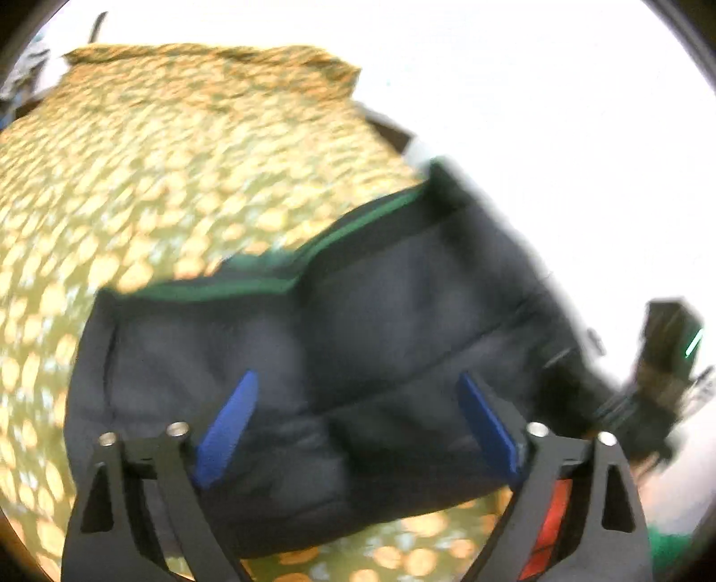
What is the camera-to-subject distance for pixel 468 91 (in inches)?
50.85

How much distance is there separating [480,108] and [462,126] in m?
0.177

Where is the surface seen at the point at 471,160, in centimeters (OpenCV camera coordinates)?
(68.4, -80.8, 137.0)

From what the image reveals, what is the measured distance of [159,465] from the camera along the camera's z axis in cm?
4.9

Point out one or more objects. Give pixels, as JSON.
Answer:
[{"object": "jacket", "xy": [358, 336]}]

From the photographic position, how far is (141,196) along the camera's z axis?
346 mm

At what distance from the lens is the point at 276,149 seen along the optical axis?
630mm

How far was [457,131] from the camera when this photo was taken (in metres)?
1.427

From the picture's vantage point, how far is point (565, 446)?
5.3 centimetres

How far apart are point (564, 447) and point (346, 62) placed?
161.4cm

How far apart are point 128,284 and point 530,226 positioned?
4.773 ft

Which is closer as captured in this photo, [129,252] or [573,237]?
[129,252]

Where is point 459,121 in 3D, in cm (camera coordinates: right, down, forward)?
(66.4, -111.9, 139.8)

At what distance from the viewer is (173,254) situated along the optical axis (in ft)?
1.066

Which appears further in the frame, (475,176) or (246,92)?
(475,176)

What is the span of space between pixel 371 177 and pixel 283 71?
87.4 centimetres

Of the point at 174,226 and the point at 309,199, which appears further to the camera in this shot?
the point at 309,199

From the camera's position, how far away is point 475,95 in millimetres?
1252
